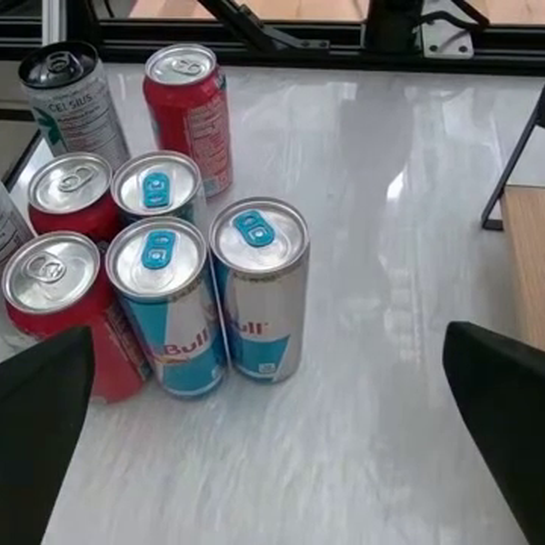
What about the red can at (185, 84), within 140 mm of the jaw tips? No
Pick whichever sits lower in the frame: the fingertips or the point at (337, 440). The point at (337, 440)
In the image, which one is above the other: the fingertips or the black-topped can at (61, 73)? The black-topped can at (61, 73)
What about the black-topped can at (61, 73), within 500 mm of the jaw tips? Yes
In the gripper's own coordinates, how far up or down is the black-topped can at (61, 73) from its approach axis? 65 mm up
